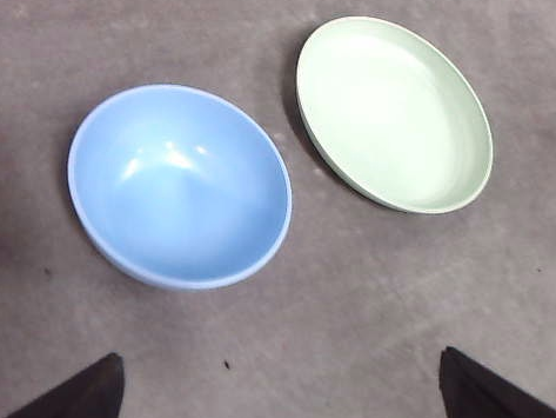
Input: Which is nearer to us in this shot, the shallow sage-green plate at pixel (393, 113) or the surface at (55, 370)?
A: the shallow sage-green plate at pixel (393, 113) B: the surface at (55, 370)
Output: B
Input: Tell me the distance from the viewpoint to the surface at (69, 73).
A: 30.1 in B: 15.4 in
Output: B
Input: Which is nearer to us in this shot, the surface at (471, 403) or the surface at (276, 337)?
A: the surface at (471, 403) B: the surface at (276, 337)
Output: A
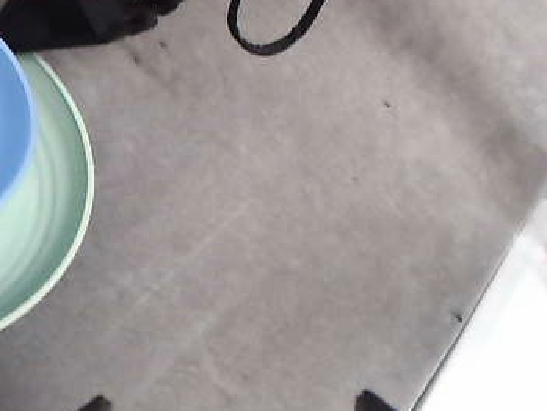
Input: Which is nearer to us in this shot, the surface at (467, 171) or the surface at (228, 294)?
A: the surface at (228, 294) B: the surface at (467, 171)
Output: A
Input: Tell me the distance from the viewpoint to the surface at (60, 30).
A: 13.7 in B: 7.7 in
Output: A
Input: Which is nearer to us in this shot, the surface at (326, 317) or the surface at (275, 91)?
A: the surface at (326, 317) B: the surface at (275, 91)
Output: A
